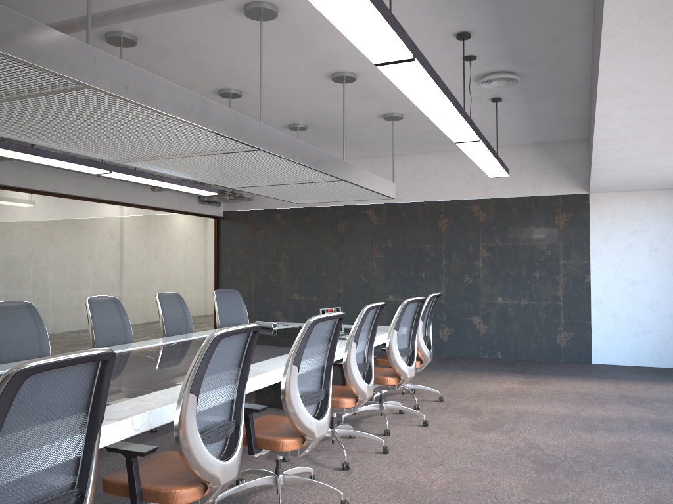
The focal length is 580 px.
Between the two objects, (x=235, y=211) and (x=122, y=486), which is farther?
(x=235, y=211)

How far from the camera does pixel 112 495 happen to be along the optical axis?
143 inches

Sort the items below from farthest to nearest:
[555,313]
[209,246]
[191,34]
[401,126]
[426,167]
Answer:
1. [209,246]
2. [426,167]
3. [555,313]
4. [401,126]
5. [191,34]

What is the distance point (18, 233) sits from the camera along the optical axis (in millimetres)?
7323

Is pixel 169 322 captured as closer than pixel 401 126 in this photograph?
Yes

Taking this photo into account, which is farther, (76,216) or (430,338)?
(76,216)

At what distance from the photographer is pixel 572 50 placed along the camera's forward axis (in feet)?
17.0

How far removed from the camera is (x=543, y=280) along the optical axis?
895 cm

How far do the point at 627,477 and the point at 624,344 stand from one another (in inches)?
200

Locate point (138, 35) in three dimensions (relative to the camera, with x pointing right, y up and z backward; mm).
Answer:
(-1640, 1793, -4825)

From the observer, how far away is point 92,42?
16.3 feet

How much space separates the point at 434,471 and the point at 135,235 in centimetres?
671

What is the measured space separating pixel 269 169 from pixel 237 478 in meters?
2.64

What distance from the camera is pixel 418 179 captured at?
32.0ft

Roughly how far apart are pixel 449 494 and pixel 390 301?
6301mm

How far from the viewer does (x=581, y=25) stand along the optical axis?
4.64m

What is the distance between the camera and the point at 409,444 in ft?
15.3

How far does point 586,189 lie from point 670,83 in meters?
5.46

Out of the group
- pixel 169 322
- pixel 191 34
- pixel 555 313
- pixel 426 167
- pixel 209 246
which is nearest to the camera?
pixel 191 34

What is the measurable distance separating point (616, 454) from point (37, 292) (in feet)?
22.5

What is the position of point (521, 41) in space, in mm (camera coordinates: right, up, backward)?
(1574, 1798, -4958)

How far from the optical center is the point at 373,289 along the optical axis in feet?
32.9

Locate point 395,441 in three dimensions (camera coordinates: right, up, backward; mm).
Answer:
(481, -1551, -4766)
